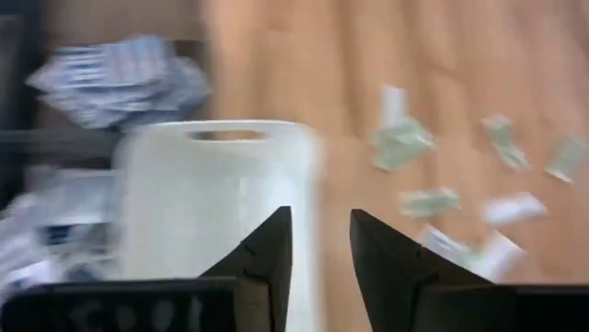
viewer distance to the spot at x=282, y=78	318 mm
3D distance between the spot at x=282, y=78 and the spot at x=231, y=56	60 mm
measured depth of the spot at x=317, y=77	320 mm
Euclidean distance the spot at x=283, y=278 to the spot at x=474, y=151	299 mm
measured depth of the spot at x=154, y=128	215 mm
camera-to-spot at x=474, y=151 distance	308 mm
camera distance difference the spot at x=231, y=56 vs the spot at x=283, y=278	239 mm
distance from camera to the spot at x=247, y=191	283 mm
